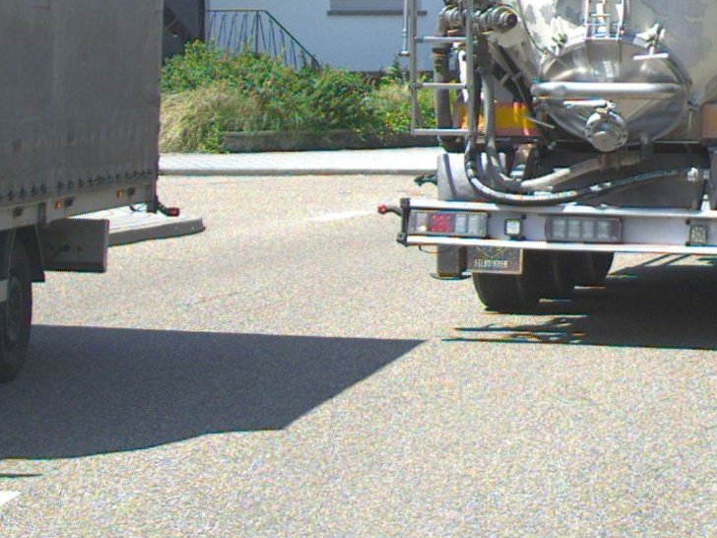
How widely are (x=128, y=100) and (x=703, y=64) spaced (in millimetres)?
3423

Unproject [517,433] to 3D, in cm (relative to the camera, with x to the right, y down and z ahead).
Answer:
(69, 70, 1463)

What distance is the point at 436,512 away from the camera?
11.9 meters

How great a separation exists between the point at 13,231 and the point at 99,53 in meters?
1.57

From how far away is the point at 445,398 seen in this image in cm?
1601

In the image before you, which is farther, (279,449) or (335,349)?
(335,349)

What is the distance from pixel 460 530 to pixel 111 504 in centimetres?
130

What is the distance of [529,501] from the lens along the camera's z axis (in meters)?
12.4

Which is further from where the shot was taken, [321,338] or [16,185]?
[321,338]

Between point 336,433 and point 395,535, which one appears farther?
point 336,433

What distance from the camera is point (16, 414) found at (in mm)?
14824

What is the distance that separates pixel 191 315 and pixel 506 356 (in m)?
2.80

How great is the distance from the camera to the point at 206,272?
78.6 ft

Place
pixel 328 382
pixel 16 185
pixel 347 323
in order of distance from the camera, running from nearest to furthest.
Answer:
pixel 16 185
pixel 328 382
pixel 347 323

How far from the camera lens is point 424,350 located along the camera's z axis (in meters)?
18.7

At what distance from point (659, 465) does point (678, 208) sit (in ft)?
18.2

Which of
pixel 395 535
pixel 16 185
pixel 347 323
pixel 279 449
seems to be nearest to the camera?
pixel 395 535

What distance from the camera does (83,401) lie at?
15.5 meters

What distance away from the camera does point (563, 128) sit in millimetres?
19173

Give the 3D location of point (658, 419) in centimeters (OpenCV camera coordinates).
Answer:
(136, 67, 1528)

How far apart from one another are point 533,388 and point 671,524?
15.8 ft

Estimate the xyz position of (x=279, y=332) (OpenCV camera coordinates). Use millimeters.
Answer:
(-457, 360, 19469)

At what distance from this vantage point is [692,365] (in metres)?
18.2
